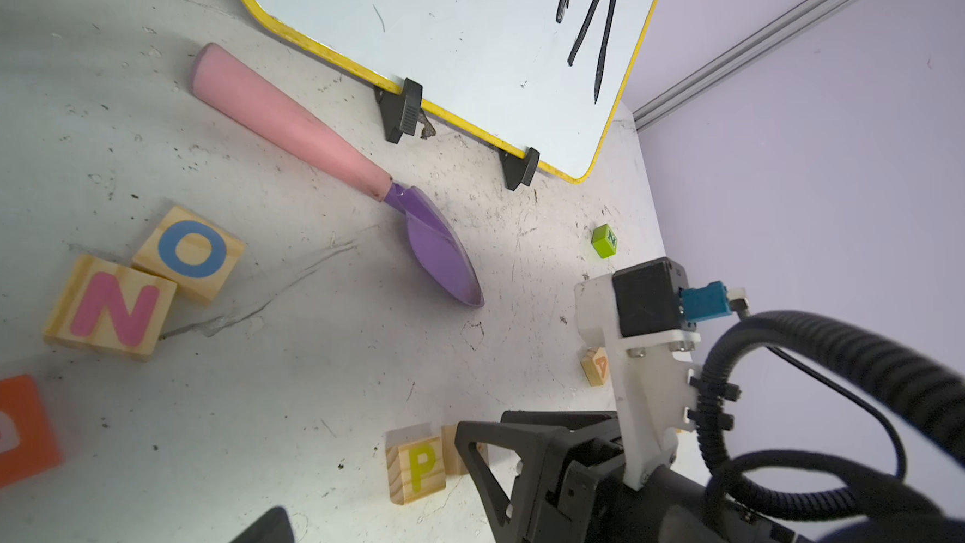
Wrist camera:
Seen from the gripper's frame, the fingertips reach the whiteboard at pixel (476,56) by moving 3 millimetres left, 130 millimetres up and 272 millimetres forward.
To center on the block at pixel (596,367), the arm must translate right.
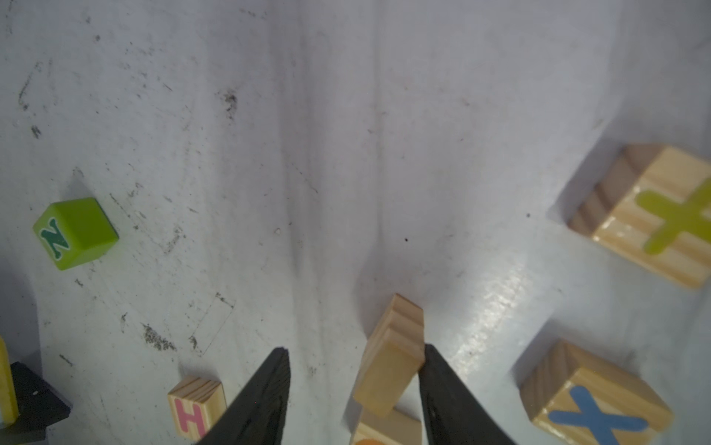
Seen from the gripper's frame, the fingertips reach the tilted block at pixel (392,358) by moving 14 millimetres right, 8 millimetres up and 4 millimetres back.
